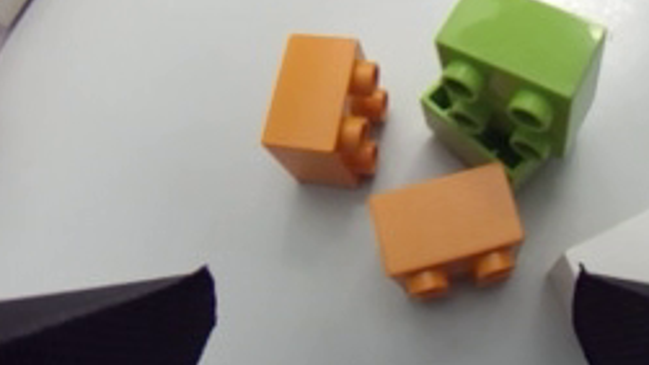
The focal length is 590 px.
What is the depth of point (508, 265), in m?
0.127
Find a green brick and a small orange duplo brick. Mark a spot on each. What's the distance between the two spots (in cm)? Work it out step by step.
Green brick: at (523, 47), depth: about 11.5 cm
Small orange duplo brick: at (448, 218), depth: about 12.9 cm
Gap in the image plane: about 3.9 cm
Depth gap = 12.9 - 11.5 = 1.4 cm
Distance = sqrt(gap in the image plane^2 + depth gap^2) = sqrt(3.9^2 + 1.4^2) = 4.1 cm
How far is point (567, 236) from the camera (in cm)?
15.3
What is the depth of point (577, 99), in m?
0.117
